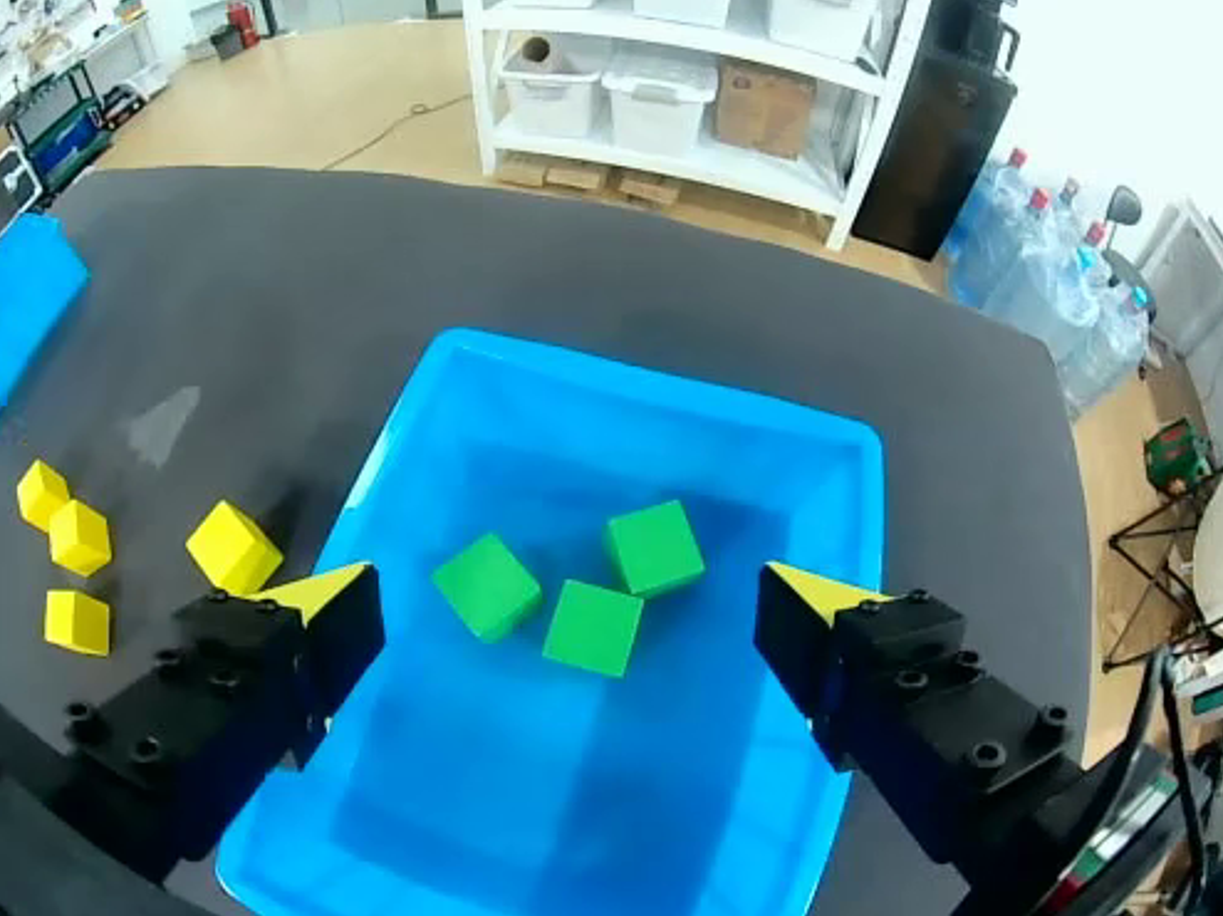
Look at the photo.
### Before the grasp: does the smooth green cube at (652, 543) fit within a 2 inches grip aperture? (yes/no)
Yes.

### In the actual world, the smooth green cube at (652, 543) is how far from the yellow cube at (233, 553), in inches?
Approximately 6.9 inches.

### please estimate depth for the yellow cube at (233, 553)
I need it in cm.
Approximately 18.0 centimeters.

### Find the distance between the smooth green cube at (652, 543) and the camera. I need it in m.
Approximately 0.183 meters.

